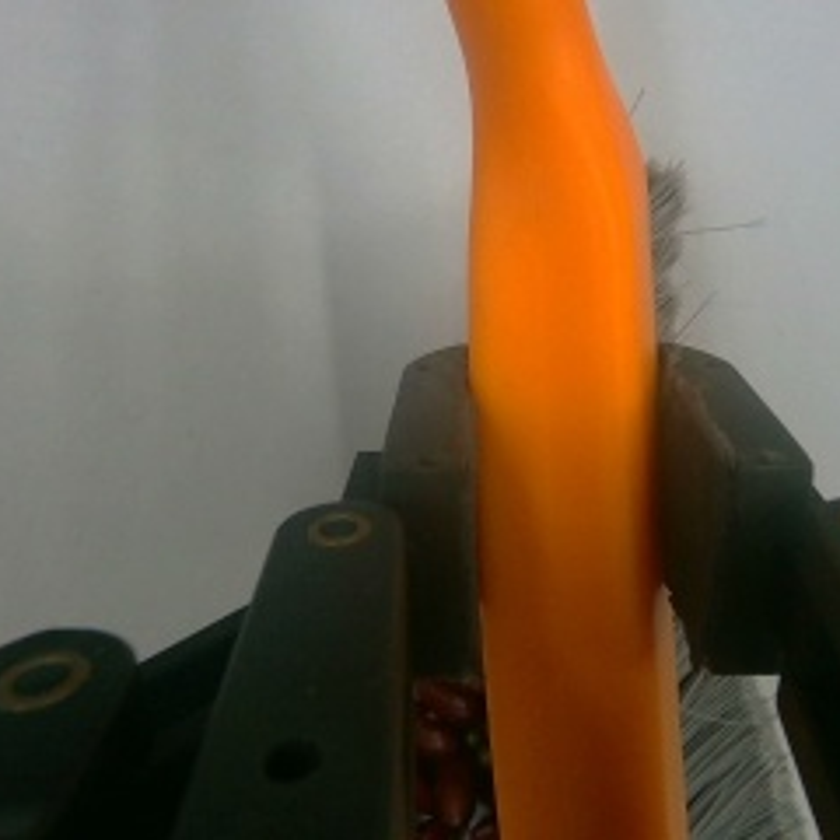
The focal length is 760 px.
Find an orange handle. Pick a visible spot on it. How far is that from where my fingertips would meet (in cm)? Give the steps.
Where the fingertips would meet: pixel (566, 464), depth ≈ 11.2 cm
Orange handle: pixel (575, 621), depth ≈ 8.6 cm
Forward = object depth - fingertip depth = 8.6 - 11.2 = -2.6 cm
Right of the fingertips ≈ -0.1 cm
Down from the fingertips ≈ 1.6 cm
Straight-line distance = √(forward² + right² + down²) = √((-2.6)² + (-0.1)² + 1.6²) = 3.1 cm
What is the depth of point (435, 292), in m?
0.157
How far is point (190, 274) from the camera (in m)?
0.148
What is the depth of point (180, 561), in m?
0.135
